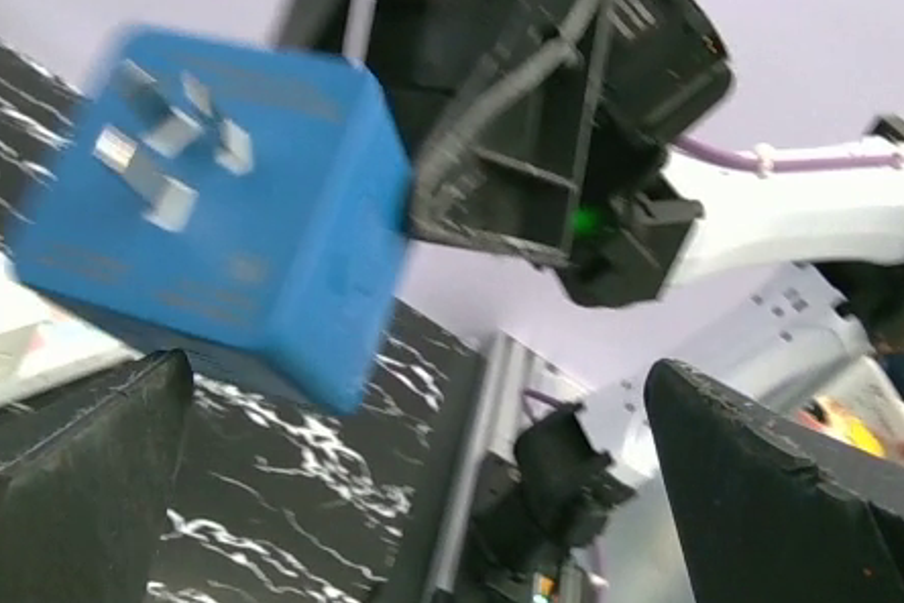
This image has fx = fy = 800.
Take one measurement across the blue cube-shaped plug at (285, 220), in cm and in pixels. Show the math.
True size ≈ 7.4 cm
Endpoints: (69, 145), (403, 261)
Size in the image = √((403 - 69)² + (261 - 145)²) = 354 px
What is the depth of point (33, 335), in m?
0.479
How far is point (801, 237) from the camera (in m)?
0.433
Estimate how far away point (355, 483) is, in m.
0.635
